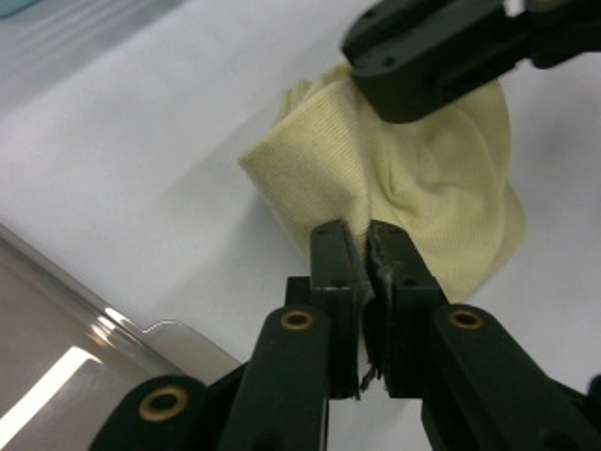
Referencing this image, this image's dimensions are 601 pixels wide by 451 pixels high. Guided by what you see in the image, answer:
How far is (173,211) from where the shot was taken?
133mm

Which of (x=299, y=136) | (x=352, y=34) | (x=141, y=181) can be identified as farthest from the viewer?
(x=141, y=181)

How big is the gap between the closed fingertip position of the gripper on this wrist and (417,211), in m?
0.03

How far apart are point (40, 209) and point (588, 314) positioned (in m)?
0.19

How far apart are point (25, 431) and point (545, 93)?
0.788 ft

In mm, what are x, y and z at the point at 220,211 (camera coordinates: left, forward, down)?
(26, 136, -5)

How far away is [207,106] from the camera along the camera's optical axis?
0.15 m

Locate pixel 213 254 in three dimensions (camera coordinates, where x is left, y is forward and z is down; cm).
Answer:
(2.7, 12.9, 0.9)

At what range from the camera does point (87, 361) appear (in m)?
0.11

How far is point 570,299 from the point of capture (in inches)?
5.85

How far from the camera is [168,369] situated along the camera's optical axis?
113 mm

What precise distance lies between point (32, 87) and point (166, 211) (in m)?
0.06

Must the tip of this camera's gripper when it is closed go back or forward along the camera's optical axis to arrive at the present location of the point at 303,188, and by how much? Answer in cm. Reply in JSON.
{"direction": "back", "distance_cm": 1.9}

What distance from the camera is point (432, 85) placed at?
0.10 metres

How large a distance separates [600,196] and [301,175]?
0.514ft

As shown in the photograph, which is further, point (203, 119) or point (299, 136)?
point (203, 119)

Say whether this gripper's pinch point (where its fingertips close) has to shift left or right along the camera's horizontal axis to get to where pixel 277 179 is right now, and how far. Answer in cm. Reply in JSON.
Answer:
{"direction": "left", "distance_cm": 2.1}

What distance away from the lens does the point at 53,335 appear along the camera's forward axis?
4.37 inches

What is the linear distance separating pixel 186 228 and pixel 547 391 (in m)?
0.11

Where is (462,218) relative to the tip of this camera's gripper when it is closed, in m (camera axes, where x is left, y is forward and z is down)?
(-0.037, 0.017, -0.010)

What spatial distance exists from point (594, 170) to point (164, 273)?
0.19 metres

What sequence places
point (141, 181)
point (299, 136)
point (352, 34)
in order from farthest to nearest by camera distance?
1. point (141, 181)
2. point (352, 34)
3. point (299, 136)

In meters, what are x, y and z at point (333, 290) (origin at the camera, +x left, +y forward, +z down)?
(-0.006, 0.070, 0.011)

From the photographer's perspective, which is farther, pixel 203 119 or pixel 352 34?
pixel 203 119

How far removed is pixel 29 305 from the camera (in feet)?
0.37

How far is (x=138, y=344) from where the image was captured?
114 millimetres

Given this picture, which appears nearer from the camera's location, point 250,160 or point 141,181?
point 250,160
